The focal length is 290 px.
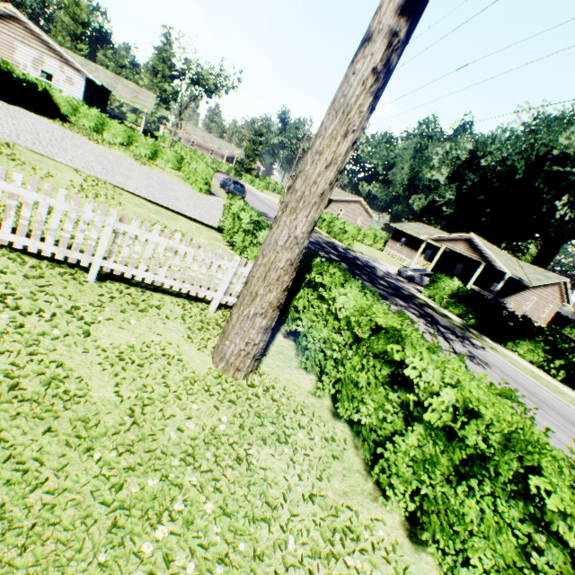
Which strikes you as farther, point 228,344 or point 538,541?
point 228,344

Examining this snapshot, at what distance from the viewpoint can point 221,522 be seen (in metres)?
2.96

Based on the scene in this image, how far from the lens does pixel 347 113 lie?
12.6ft

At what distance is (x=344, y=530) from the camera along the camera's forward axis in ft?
11.2

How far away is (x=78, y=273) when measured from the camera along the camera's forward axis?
18.1ft

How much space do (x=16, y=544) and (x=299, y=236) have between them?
4104 mm

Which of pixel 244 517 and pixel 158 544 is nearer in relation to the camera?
pixel 158 544

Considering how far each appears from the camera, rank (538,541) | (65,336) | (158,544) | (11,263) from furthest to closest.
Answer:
1. (11,263)
2. (65,336)
3. (538,541)
4. (158,544)

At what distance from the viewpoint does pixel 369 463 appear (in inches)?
167

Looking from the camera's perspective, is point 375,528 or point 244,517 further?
point 375,528

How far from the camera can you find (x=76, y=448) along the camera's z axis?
293 cm

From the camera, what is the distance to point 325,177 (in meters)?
4.09

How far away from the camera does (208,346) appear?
5566 mm

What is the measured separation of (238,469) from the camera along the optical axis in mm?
3574

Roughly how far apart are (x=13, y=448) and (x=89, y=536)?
108cm

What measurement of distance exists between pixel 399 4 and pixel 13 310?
6.45 meters

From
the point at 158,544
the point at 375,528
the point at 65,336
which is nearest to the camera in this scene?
the point at 158,544

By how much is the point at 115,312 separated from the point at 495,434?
5.89 meters

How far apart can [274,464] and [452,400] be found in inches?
96.1

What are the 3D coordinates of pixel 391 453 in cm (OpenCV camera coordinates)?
(149, 237, 412)

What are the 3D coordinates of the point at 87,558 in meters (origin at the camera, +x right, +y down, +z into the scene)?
(-1.57, 2.13, 2.26)

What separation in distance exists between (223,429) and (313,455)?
1417 millimetres

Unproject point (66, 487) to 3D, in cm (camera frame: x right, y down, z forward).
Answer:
(-200, 181, 260)
